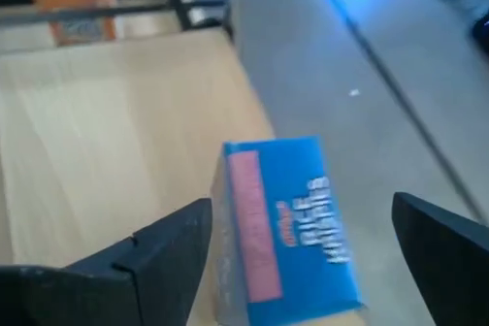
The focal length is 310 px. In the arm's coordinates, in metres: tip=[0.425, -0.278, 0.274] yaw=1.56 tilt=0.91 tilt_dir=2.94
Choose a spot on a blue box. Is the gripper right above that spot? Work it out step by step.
Blue box: at (288, 234)
Going straight down, the gripper lands at: (295, 214)
Gap right in the image ~ -0.003 m
Gap up in the image ~ -0.007 m
Image right, in the arm's axes = (cos(yaw), sin(yaw)) = (cos(1.56), sin(1.56)) = (0.011, 1.000)
Image up, in the arm's axes = (-sin(yaw), cos(yaw)) = (-1.000, 0.011)
Move = gap right * image right + gap up * image up = -0.003 * (0.011, 1.000) + (-0.007) * (-1.000, 0.011) = (0.007, -0.003) m
Goal = tip + move = (0.425, -0.278) + (0.007, -0.003) = (0.432, -0.281) m
Length of the move = sqrt(0.007**2 + (-0.003)**2) = 0.008 m
Lined up (within 0.02 m)? 0.008 < 0.02, so yes
